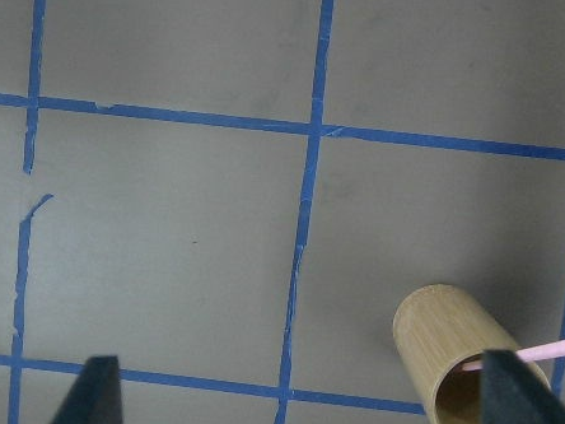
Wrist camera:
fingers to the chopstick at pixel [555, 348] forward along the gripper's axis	0.162 m
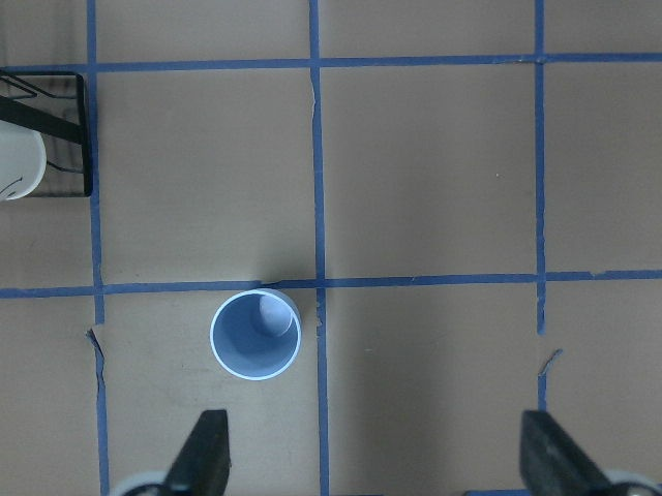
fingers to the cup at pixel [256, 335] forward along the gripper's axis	0.350 m
